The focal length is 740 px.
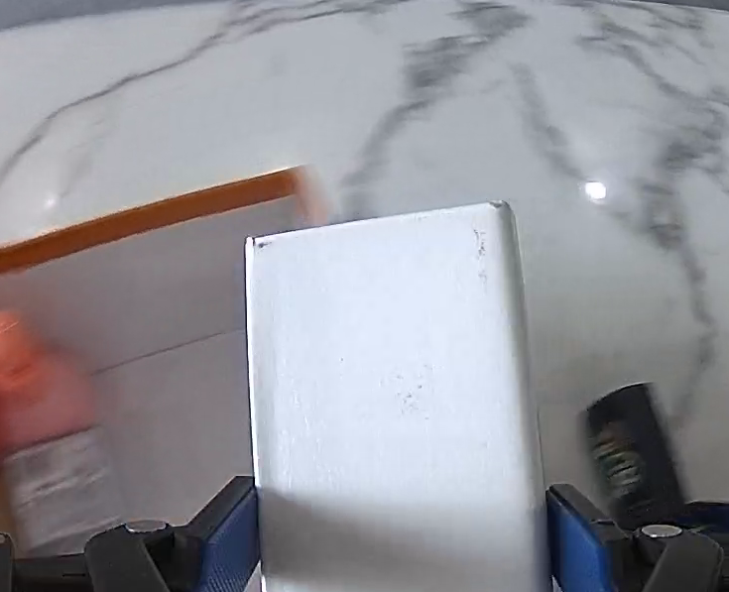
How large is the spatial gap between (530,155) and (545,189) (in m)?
0.029

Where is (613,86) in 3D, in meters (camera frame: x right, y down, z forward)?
(0.184, -0.158, 0.518)

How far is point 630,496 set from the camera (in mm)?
327

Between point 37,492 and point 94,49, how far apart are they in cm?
33.3

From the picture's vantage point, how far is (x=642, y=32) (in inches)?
22.13

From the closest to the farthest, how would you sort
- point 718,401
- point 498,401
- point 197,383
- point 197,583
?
point 197,583 < point 498,401 < point 197,383 < point 718,401

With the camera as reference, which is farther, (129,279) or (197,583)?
(129,279)

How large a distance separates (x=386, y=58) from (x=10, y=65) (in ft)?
0.890

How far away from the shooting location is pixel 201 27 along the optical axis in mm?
504

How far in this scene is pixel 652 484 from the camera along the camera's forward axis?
319mm

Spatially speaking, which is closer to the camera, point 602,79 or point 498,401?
point 498,401

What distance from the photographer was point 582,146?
48.1 cm

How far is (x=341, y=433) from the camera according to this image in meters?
0.137

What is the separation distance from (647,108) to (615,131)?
0.147 ft

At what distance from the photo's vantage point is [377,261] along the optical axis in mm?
148

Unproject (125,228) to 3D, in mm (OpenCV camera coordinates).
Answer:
(-93, -27, 279)

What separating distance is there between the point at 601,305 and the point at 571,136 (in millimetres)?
134

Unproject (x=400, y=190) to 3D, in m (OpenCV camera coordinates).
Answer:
(0.021, -0.063, 0.443)

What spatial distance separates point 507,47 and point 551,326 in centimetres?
23.8

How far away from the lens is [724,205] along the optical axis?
18.53 inches

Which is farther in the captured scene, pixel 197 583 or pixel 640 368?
pixel 640 368

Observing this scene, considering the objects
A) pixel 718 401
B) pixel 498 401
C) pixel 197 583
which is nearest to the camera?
pixel 197 583

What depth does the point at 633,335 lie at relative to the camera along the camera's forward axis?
16.00 inches
